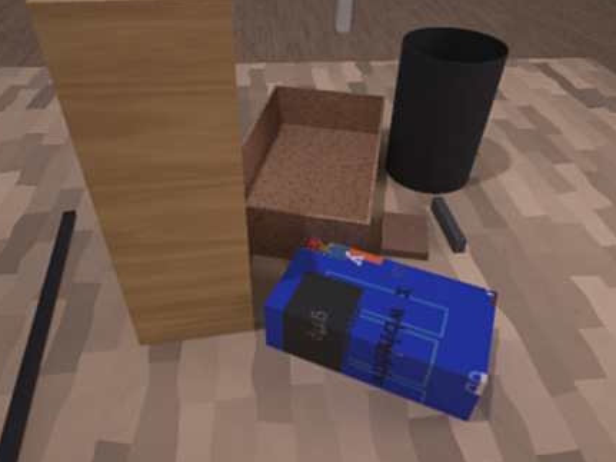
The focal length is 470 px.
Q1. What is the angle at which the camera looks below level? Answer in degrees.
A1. ~41 deg

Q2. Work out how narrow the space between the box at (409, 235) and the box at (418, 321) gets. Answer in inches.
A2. ~2.1 inches

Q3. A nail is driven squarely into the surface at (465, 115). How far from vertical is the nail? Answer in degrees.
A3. ~89 deg

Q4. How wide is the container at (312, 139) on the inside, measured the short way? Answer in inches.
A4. ~5.4 inches

